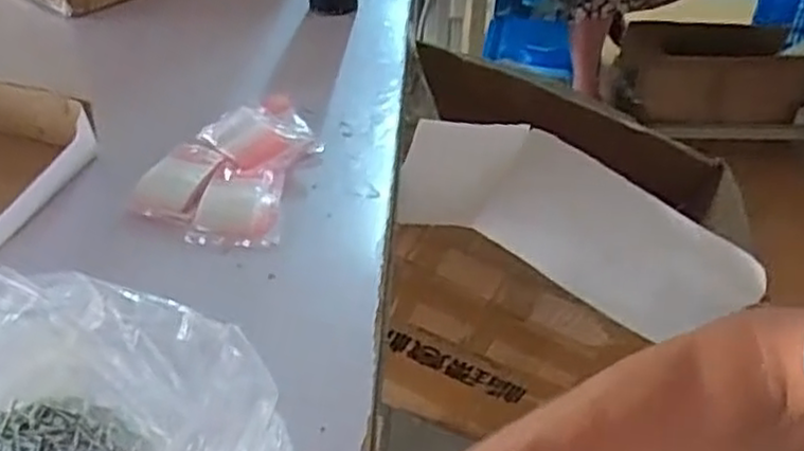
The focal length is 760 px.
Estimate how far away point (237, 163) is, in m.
0.698
